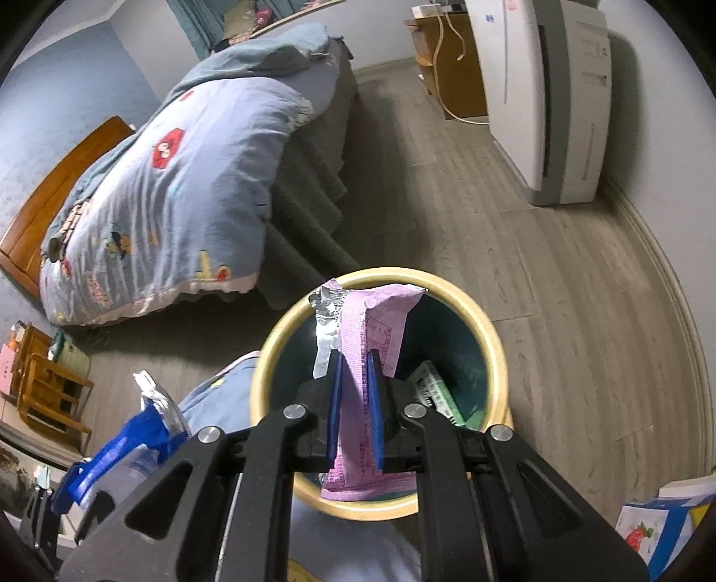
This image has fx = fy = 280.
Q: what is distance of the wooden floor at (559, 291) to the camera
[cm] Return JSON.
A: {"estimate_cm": 46.5}
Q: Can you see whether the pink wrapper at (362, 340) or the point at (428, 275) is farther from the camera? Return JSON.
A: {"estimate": "point at (428, 275)"}
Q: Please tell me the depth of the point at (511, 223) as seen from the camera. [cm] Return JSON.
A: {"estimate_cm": 59.7}
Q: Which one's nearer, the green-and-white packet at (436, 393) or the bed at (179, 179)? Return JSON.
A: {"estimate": "bed"}
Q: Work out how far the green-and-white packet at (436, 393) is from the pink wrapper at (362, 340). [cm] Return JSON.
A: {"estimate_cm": 33.8}
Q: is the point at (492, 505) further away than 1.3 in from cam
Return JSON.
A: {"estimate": true}
